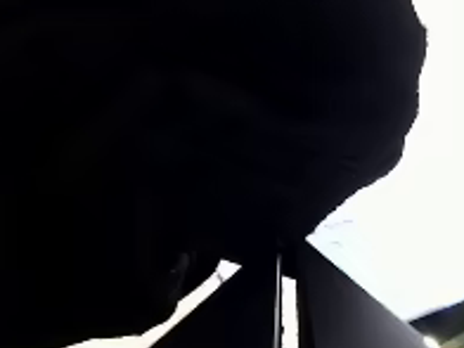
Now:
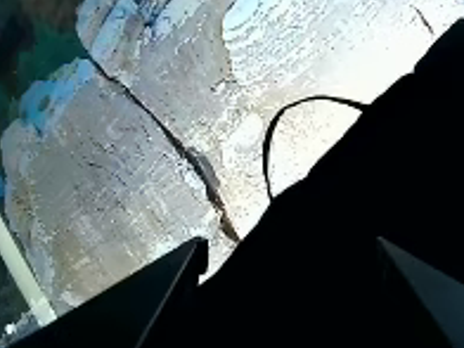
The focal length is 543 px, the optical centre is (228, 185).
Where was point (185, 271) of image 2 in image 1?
on the gripper
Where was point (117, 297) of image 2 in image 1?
on the gripper
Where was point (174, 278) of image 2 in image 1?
on the gripper
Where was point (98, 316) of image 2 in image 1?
on the gripper
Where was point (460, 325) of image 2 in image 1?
on the gripper
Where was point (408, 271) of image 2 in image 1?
on the gripper
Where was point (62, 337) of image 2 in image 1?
on the gripper
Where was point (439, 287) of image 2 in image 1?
on the gripper
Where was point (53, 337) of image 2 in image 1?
on the gripper
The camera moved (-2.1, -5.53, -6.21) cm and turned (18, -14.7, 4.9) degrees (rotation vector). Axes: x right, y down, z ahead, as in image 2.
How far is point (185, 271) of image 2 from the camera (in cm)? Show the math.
In image 1: it moves with the camera, so can't triangulate
Depth by eye ≈ 14.7 cm
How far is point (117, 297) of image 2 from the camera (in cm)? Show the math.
In image 1: it moves with the camera, so can't triangulate
Depth by eye ≈ 12.7 cm
